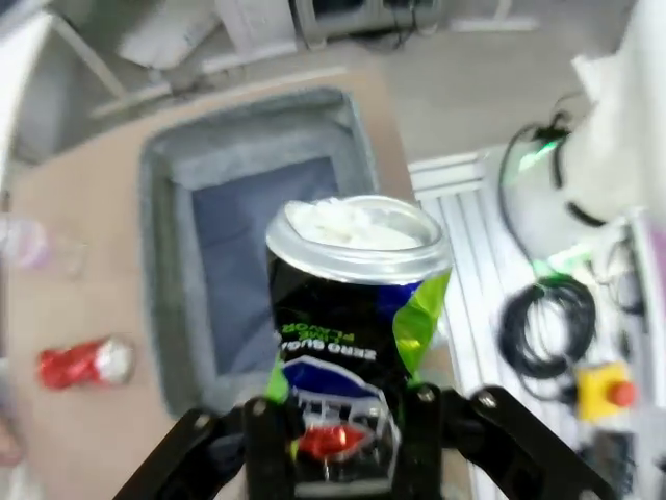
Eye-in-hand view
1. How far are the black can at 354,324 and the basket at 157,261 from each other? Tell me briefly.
I get 0.295 m.
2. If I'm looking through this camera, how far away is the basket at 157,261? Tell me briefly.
It's about 0.334 m away.
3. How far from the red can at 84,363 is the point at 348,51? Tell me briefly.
About 1.591 m.
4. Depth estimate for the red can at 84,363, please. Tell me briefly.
0.337 m from the camera.
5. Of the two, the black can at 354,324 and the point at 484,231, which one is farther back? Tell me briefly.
The point at 484,231 is the more distant one.
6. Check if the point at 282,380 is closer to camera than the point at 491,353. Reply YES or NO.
YES
